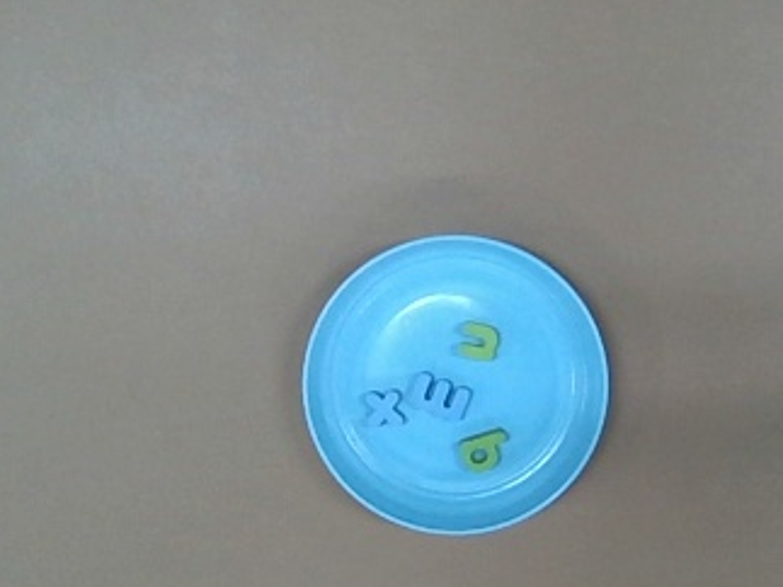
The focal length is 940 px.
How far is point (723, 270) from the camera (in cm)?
63.3
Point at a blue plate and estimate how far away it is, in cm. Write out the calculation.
Pixel: (454, 389)
Edges: (304, 384), (607, 384)
Size in the image = 607 - 304 = 303 px
Physical size ≈ 19.9 cm
Depth = focal length · physical size / size in the image = 940 · 19.9 / 303 = 61.7 cm
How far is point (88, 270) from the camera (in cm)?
62.9
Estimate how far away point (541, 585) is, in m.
0.661
